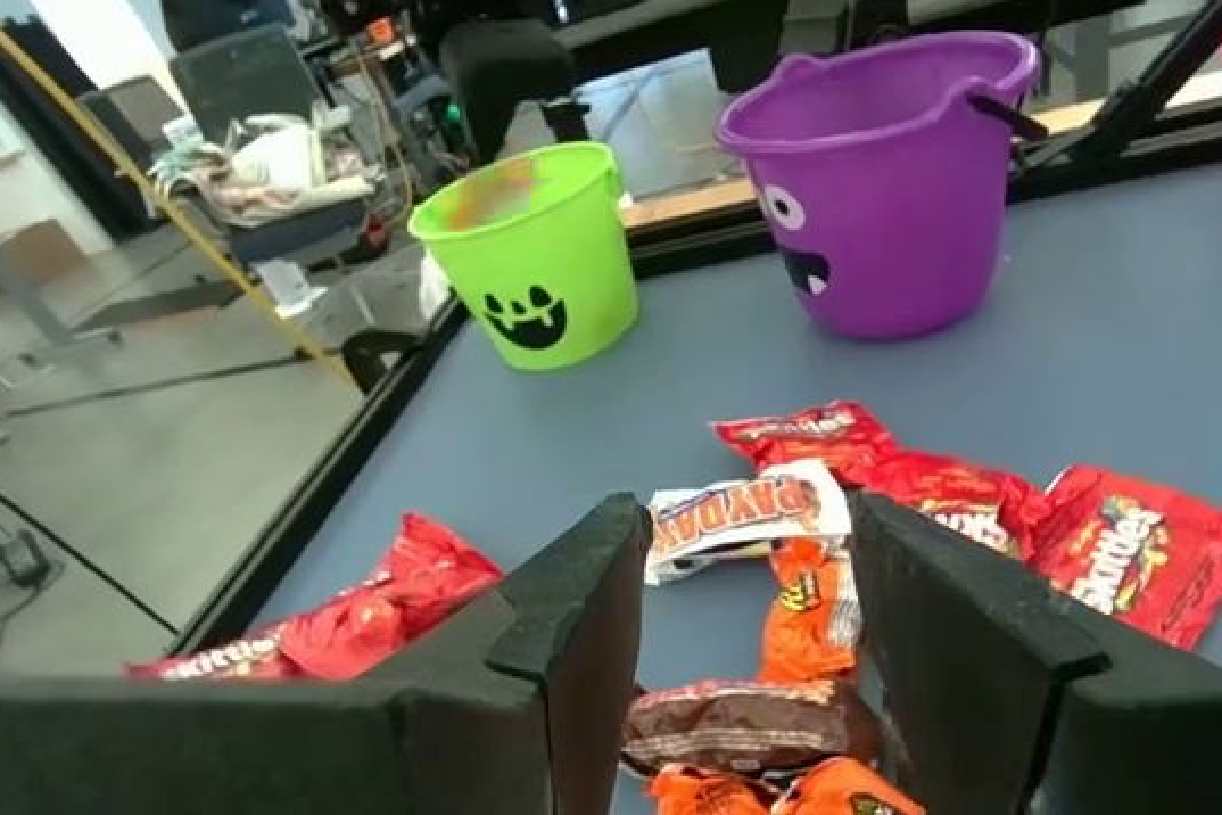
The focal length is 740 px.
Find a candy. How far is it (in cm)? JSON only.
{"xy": [1148, 552], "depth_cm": 26.5}
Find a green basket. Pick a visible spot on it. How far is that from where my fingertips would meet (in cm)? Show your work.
Where the fingertips would meet: at (749, 542), depth ≈ 11.0 cm
Green basket: at (535, 267), depth ≈ 46.4 cm
Ahead = object depth - fingertip depth = 46.4 - 11.0 = 35.4 cm
Right of the fingertips ≈ -10.1 cm
Down from the fingertips ≈ -11.0 cm
Distance = √(ahead² + right² + down²) = √(35.4² + (-10.1)² + (-11.0)²) = 38.4 cm
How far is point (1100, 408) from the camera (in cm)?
33.7
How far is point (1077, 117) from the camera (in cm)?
57.1
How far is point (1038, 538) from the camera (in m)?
0.284
